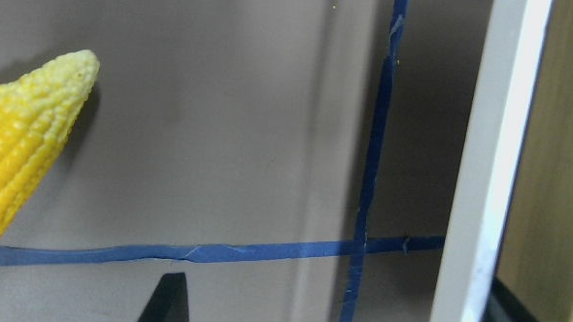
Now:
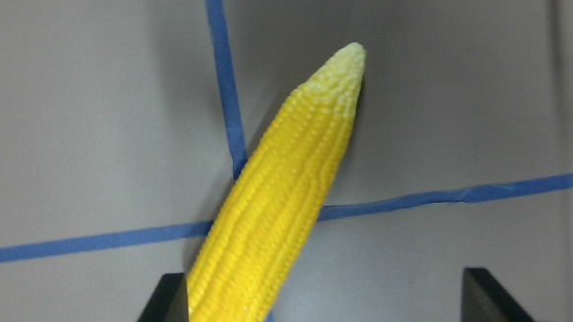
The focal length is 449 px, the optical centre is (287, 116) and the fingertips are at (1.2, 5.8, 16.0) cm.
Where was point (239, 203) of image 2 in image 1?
out of view
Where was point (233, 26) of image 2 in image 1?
out of view
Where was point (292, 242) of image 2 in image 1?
out of view
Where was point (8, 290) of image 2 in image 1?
out of view
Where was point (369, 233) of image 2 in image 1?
[65, 288]
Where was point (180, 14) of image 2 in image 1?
out of view
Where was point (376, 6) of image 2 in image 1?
[130, 16]
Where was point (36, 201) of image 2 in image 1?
out of view
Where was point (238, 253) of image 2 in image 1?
out of view
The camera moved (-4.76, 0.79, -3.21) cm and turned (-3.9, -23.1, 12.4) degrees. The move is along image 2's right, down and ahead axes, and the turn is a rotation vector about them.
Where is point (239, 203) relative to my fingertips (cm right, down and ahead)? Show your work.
Same point in image 1: out of view, so can't triangulate
Estimated depth ≈ 24.6 cm
Right of the camera = (x − centre x) × depth / focal length = (239 − 287) × 24.6 / 449 = -2.6 cm
Down from the camera = (y − centre y) × depth / focal length = (203 − 116) × 24.6 / 449 = 4.8 cm
From the fingertips = (right, down, depth) − fingertips = (-2.6, 4.8, 24.6) − (1.2, 5.8, 16.0) = (-3.8, -1.0, 8.6) cm
Would the fingertips close on that exact spot? no
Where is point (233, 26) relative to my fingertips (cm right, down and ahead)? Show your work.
Same point in image 1: out of view, so can't triangulate
Estimated depth ≈ 26.0 cm
Right of the camera = (x − centre x) × depth / focal length = (233 − 287) × 26.0 / 449 = -3.1 cm
Down from the camera = (y − centre y) × depth / focal length = (26 − 116) × 26.0 / 449 = -5.2 cm
From the fingertips = (right, down, depth) − fingertips = (-3.1, -5.2, 26.0) − (1.2, 5.8, 16.0) = (-4.3, -11.0, 10.0) cm
Would the fingertips close on that exact spot? no
